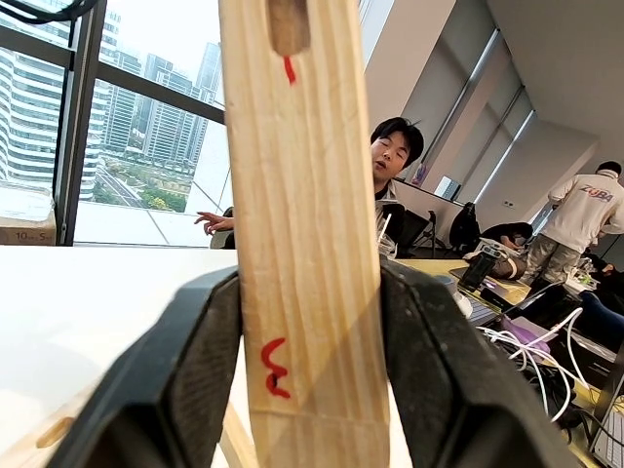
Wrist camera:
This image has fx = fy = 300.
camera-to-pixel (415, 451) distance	0.068 metres
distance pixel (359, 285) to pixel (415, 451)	0.041 metres
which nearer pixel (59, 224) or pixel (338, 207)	pixel (338, 207)
